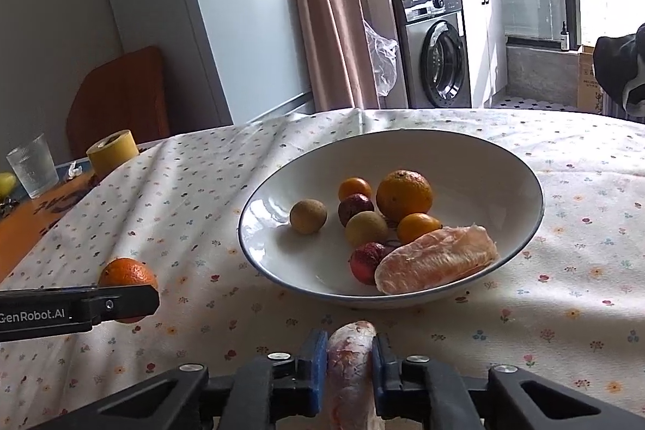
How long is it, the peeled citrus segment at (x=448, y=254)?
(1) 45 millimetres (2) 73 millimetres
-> 2
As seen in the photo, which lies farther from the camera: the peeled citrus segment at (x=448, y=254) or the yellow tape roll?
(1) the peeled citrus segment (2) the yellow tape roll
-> 2
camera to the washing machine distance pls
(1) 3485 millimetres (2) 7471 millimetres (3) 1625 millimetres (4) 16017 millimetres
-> 3
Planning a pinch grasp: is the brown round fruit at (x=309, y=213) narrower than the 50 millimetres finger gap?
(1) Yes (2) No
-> 1
